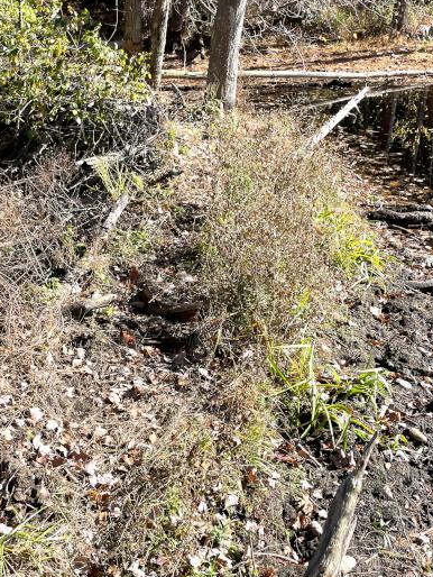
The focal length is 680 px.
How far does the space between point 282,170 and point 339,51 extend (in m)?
16.2

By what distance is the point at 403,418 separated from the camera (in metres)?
5.72

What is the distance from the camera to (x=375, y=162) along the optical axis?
12976 millimetres

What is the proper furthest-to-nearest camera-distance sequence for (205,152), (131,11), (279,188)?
(131,11), (205,152), (279,188)

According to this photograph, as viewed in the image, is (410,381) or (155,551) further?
(410,381)

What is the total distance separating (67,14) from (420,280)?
1481cm

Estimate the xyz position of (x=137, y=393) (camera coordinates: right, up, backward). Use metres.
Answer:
(-0.63, -0.83, -5.32)

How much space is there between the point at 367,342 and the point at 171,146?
4541 millimetres

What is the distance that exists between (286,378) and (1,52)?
7125mm

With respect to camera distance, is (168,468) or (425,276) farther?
(425,276)

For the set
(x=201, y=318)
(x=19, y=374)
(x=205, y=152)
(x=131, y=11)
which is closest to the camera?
(x=19, y=374)

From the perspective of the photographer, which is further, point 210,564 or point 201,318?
point 201,318

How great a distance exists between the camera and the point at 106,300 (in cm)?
630

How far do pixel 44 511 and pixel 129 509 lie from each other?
526 mm

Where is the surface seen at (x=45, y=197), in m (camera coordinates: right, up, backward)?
(-1.93, 1.03, -7.66)

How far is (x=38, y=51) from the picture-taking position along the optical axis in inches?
369

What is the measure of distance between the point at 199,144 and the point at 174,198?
209 centimetres

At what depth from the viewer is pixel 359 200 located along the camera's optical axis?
34.6 ft

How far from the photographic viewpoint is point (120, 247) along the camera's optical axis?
7303mm

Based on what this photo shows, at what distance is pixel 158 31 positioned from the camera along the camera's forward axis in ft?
43.3

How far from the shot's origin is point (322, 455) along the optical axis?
17.0ft

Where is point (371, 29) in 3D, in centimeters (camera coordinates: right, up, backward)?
(515, 856, -2341)

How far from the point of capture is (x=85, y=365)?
18.1 feet
